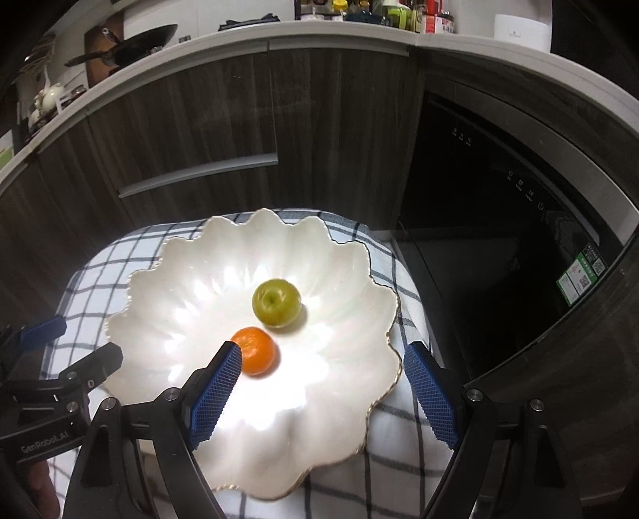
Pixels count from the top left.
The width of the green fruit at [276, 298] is 4.7 cm.
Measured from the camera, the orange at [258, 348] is 20.1 cm away.
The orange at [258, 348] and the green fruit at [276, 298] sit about 4.9 cm from each other.
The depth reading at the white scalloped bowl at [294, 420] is 18.8 cm.
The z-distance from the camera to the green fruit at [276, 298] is 22.3 cm.
